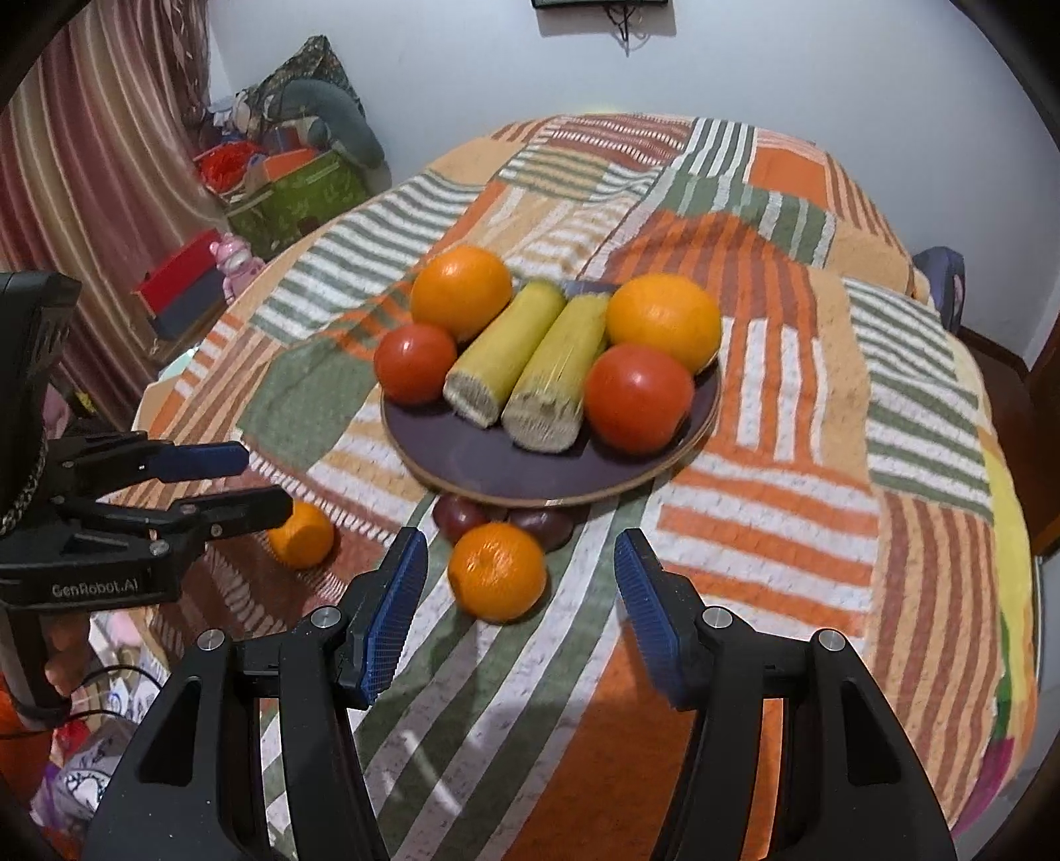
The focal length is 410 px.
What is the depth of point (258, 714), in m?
0.058
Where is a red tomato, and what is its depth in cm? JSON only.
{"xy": [638, 393], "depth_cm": 15.9}
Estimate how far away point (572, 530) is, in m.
0.172
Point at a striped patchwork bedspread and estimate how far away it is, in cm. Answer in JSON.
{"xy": [848, 495], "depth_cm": 15.3}
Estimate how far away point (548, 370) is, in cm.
18.7
